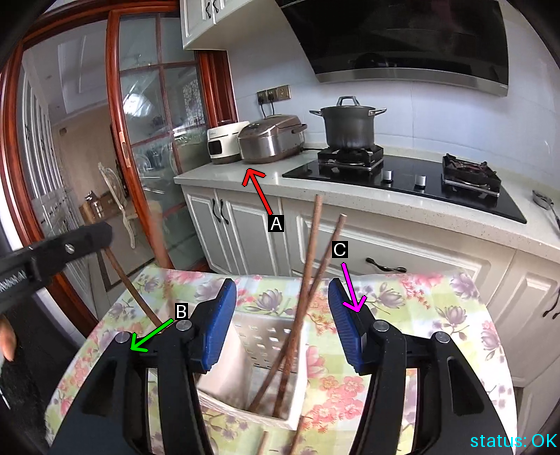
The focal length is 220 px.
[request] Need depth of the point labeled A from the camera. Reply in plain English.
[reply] Somewhere near 919 millimetres.
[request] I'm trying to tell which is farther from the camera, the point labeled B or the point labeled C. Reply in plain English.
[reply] It's the point labeled C.
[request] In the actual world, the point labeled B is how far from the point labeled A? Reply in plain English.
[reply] Straight line: 917 millimetres.
